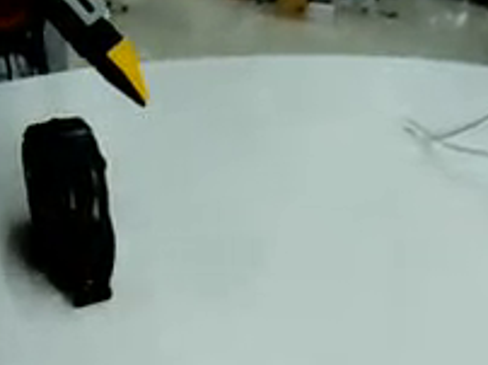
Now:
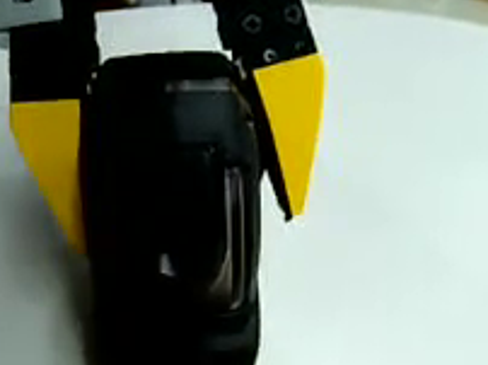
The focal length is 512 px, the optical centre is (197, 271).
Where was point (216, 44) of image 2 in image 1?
[61, 100]
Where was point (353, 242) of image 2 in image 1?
[166, 199]
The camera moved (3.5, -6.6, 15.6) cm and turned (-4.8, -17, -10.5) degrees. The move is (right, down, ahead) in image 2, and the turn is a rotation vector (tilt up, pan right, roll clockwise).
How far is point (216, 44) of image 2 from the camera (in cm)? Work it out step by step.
Match in image 1: (61, 100)
Lens distortion: too large to triangulate
Depth ≈ 39.8 cm
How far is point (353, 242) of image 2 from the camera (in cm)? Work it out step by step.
Match in image 1: (166, 199)
Lens distortion: too large to triangulate
Depth ≈ 20.5 cm
